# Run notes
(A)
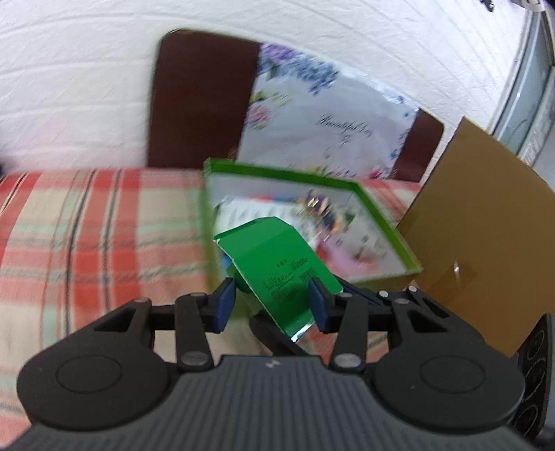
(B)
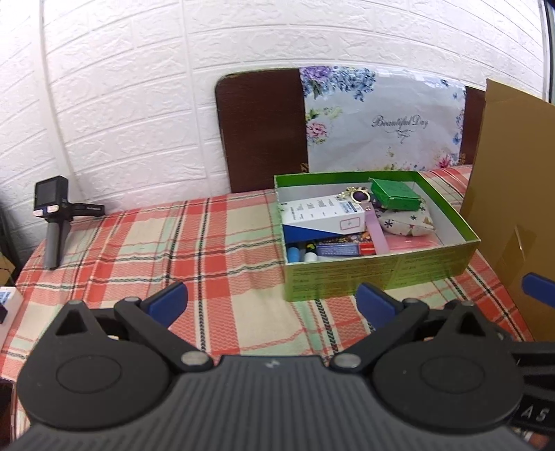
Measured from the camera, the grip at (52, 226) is 37.9 centimetres away.
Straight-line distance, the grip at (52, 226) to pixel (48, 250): 4.9 centimetres.
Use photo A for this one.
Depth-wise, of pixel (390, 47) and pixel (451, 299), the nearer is pixel (451, 299).
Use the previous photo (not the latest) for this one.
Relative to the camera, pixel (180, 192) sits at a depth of 39.4 centimetres.
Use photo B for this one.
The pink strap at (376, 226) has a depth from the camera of 33.1 centimetres.
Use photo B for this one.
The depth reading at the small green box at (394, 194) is 32.5 centimetres.
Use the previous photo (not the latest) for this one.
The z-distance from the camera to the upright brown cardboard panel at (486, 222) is 26.8 centimetres.
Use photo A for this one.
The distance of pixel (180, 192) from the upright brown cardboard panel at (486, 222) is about 46.4 centimetres.
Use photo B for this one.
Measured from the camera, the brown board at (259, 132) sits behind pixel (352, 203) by 13.4 centimetres.
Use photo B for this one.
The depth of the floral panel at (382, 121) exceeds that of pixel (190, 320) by 21.3 centimetres.
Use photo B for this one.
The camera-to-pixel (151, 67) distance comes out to 39.3 centimetres.
